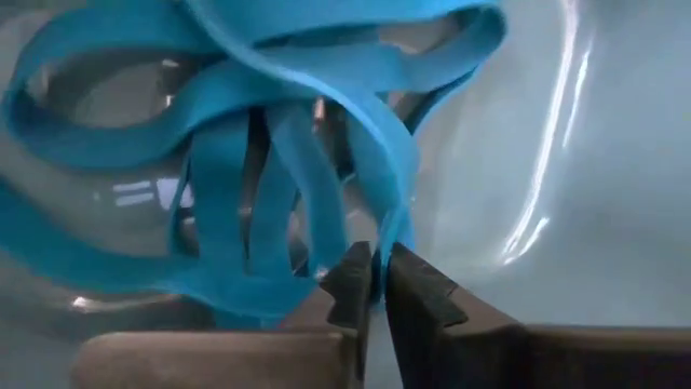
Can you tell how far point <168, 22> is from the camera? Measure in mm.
101 millimeters

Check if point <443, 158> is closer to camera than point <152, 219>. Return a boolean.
false

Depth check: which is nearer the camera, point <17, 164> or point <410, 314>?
point <410, 314>

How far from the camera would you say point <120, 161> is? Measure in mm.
109 millimeters

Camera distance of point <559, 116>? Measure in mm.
169 millimeters

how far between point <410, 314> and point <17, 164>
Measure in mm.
125 millimeters

